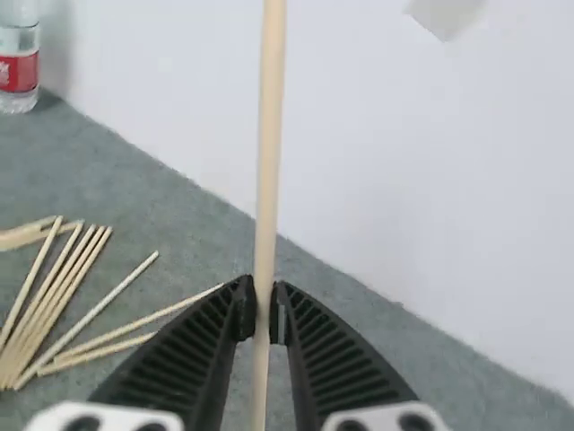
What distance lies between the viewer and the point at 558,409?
22.25 inches

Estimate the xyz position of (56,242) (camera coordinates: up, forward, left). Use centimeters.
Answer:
(-3.5, 47.0, 25.9)

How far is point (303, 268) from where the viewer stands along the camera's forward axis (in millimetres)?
576

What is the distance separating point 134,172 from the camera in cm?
58.3

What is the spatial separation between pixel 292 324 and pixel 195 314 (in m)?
0.026

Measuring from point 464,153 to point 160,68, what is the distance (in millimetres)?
386

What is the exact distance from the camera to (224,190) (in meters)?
0.604

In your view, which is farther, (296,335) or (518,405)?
(518,405)

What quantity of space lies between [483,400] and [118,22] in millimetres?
668

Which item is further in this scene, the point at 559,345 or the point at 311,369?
the point at 559,345

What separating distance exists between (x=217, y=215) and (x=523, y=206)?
0.386m

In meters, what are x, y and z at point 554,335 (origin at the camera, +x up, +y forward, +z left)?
(-0.166, 0.554, -0.368)

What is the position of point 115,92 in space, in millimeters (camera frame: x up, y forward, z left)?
(168, 575, 236)

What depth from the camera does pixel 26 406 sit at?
0.352m

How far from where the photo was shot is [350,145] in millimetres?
501

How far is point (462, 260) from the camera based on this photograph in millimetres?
538

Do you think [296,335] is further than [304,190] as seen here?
No

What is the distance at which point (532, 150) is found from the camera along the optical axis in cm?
43.4

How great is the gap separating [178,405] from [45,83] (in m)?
0.670

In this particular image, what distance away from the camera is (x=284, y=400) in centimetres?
43.3

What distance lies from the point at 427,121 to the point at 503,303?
0.279m
